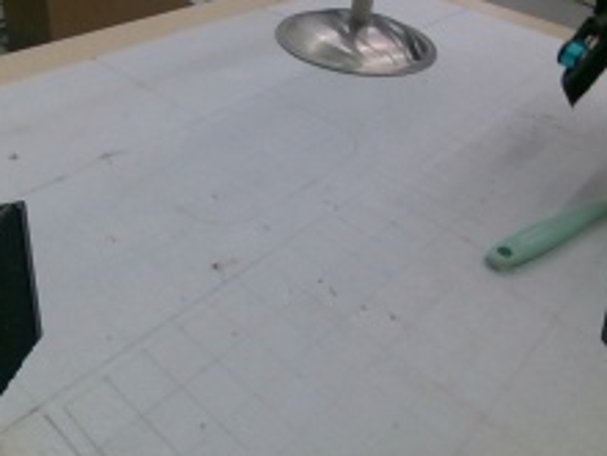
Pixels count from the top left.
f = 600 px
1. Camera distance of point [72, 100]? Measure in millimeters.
That's 418 mm.
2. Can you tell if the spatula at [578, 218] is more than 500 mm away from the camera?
no
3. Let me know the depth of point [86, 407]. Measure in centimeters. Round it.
Estimated at 23 cm.
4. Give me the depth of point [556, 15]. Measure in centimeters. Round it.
Somewhere near 275 cm.
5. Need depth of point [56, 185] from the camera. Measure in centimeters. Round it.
Maybe 34 cm.
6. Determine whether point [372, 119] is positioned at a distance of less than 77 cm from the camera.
yes
